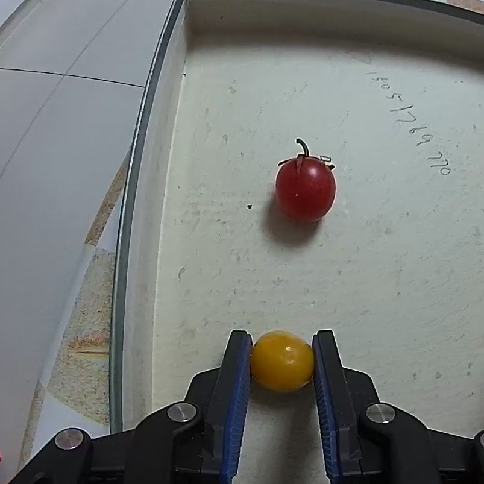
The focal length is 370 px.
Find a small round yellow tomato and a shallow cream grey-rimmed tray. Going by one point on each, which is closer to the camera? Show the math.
Small round yellow tomato: at (280, 360), depth: about 11.0 cm
Shallow cream grey-rimmed tray: at (441, 113), depth: about 16.4 cm
Depths: 11.0 < 16.4
Answer: small round yellow tomato
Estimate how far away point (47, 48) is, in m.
0.90
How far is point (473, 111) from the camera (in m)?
0.17
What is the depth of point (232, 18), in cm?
16.1
